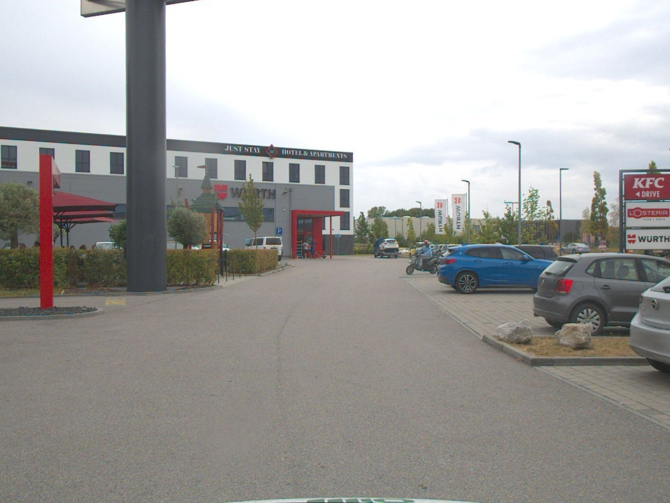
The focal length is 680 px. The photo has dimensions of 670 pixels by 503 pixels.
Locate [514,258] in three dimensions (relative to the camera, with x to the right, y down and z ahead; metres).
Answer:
(6.07, 0.23, 22.93)

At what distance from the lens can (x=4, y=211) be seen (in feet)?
65.9

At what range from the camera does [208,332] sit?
39.5ft

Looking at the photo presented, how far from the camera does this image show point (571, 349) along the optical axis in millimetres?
9931

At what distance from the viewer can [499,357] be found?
9.67m

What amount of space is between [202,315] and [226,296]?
179 inches

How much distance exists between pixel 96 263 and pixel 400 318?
11.7m

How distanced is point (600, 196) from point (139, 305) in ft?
166

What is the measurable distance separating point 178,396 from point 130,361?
7.77 feet

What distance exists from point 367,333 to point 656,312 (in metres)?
5.25

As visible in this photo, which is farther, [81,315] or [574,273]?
[81,315]

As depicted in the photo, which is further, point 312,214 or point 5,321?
point 312,214

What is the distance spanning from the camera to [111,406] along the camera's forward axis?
643 centimetres

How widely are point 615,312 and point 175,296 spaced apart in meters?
11.8

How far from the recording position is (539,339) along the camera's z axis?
36.5ft

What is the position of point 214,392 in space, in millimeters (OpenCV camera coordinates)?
(-1277, 1428, 7159)

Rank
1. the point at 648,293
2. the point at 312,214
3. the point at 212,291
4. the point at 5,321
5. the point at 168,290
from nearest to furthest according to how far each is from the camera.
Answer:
the point at 648,293 → the point at 5,321 → the point at 212,291 → the point at 168,290 → the point at 312,214

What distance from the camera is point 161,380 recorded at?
789 cm

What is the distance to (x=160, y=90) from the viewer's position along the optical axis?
2078 cm

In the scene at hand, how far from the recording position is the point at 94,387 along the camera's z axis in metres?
7.38

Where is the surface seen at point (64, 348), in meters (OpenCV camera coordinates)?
(-4.05, 1.38, 10.07)

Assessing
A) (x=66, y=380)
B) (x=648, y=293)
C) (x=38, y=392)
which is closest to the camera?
(x=38, y=392)

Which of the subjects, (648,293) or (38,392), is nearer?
(38,392)
